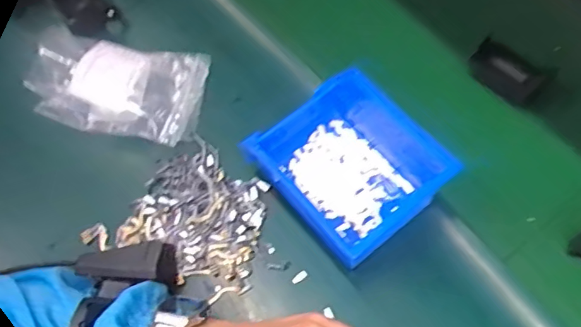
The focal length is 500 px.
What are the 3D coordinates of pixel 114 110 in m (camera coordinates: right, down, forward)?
(-0.160, -0.049, 0.459)

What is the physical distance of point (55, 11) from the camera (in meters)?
0.52

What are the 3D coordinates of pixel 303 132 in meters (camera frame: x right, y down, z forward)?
(0.011, -0.027, 0.443)

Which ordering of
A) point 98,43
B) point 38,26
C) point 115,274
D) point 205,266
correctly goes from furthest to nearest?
point 38,26
point 98,43
point 205,266
point 115,274

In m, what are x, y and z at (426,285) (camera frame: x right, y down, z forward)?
(0.106, 0.095, 0.393)

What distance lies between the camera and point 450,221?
41.7 centimetres

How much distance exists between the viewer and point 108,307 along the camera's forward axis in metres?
0.33

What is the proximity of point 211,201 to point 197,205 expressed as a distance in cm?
1.2

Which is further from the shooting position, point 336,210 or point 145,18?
point 145,18

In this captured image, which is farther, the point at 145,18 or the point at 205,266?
the point at 145,18

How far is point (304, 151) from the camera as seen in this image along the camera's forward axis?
1.462 ft

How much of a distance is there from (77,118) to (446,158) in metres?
0.33

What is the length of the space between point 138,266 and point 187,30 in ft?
0.94

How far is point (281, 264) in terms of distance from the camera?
0.41m

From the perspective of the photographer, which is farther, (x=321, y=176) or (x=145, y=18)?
(x=145, y=18)

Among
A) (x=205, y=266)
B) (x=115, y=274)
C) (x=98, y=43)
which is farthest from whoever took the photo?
(x=98, y=43)

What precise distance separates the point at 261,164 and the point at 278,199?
0.111 ft

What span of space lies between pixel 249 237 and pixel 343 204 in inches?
3.24

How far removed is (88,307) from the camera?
1.130 feet

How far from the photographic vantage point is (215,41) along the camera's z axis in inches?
22.08

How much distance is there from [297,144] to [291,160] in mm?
15

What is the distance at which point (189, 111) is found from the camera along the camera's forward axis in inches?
18.26

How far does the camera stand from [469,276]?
1.290ft
